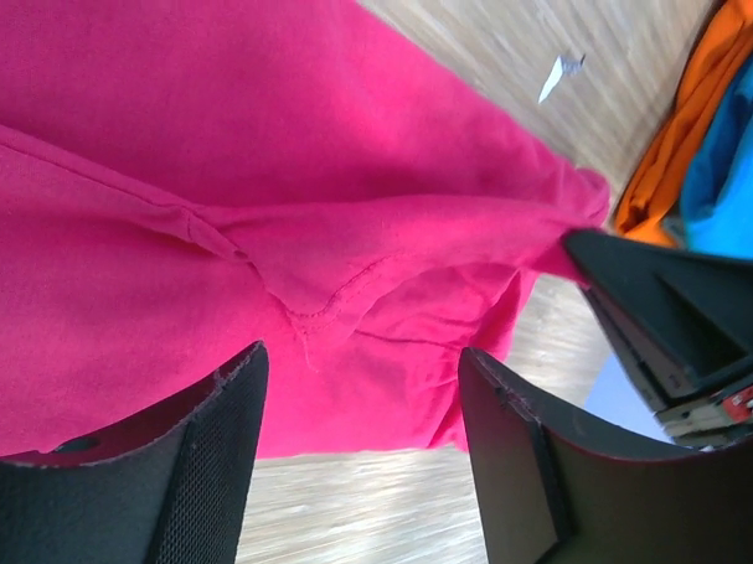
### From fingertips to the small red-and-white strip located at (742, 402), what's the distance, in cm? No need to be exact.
About 12 centimeters straight-line.

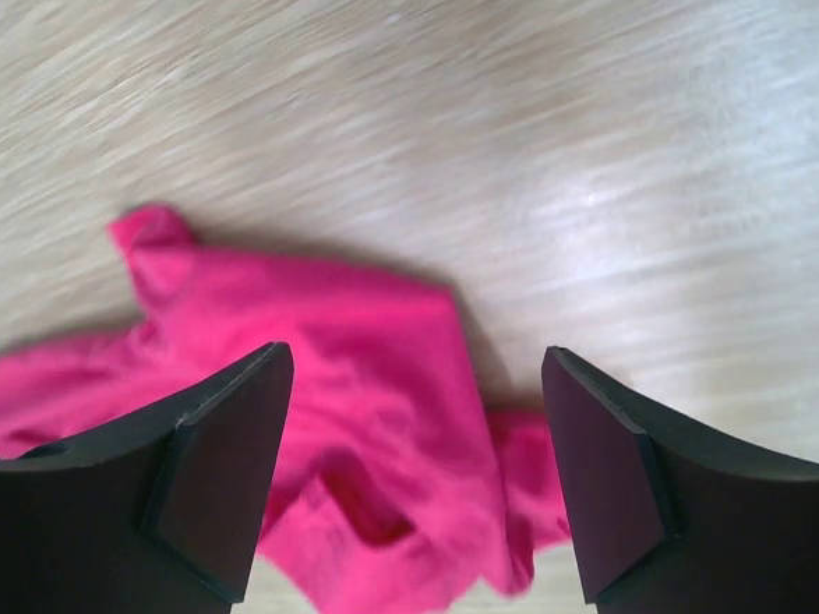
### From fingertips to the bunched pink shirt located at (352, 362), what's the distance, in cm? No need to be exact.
About 11 centimeters straight-line.

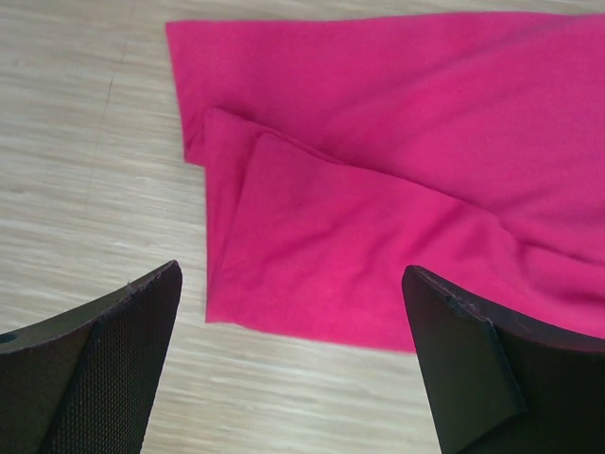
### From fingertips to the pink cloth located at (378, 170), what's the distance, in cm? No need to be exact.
About 14 centimeters straight-line.

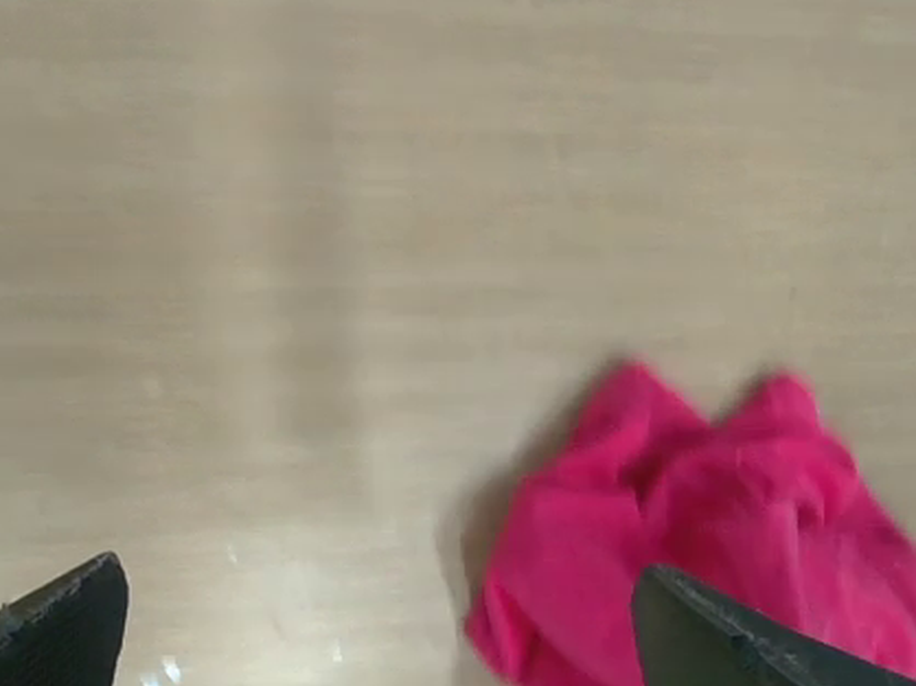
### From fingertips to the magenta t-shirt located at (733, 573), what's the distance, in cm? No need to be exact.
About 20 centimeters straight-line.

